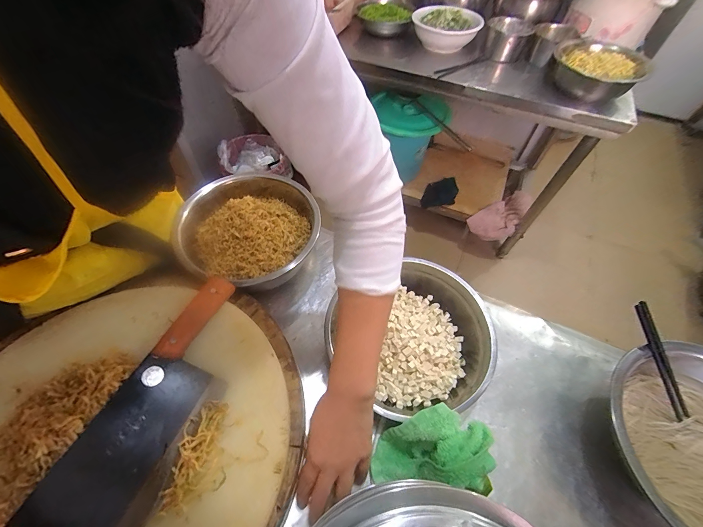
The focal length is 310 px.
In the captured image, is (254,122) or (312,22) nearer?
(312,22)

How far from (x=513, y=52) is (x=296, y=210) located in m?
1.030

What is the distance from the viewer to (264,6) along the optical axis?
0.573ft

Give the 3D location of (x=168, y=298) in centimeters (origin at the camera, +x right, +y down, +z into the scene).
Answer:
(-25.2, 4.7, 42.5)

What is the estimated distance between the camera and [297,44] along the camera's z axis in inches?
7.59

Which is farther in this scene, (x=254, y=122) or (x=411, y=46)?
(x=254, y=122)

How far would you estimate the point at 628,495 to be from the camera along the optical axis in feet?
1.317

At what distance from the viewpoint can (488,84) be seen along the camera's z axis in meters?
1.152

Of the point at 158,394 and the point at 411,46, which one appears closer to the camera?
the point at 158,394

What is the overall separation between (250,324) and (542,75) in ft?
3.923

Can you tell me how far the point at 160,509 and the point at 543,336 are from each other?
575 mm

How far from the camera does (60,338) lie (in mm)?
387

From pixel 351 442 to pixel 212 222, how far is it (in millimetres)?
407

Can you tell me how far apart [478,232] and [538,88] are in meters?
0.591

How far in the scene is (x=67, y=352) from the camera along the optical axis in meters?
0.379

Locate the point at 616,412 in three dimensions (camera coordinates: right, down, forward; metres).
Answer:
(0.344, 0.194, 0.403)

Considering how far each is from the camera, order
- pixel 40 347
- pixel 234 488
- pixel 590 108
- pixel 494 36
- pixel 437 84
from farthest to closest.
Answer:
pixel 437 84
pixel 494 36
pixel 590 108
pixel 40 347
pixel 234 488

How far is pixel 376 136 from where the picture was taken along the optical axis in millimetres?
265

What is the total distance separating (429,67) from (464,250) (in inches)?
36.66

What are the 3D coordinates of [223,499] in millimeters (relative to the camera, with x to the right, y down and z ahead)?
(-124, 230, 301)

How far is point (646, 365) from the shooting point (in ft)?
1.520

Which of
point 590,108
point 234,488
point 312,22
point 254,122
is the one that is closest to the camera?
point 312,22

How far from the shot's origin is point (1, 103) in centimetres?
16.3
